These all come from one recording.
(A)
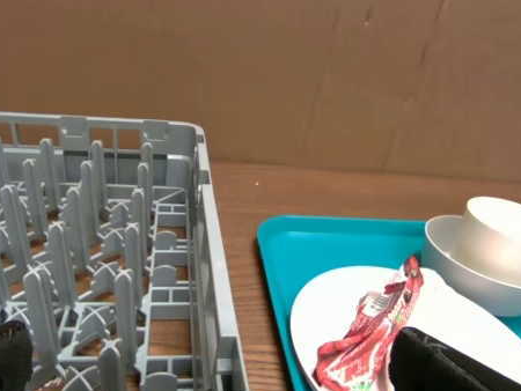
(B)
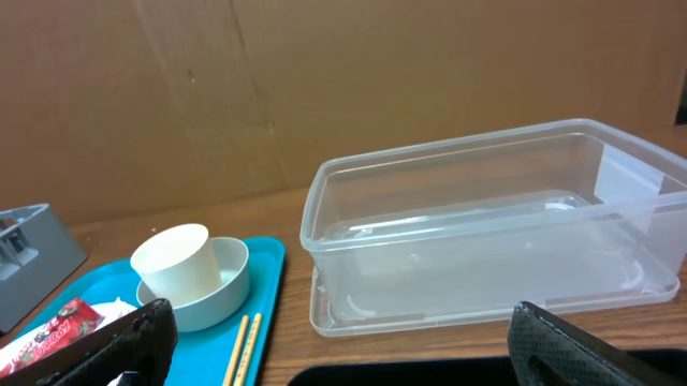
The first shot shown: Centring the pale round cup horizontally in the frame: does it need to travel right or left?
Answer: Left
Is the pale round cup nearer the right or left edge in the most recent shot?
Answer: Left
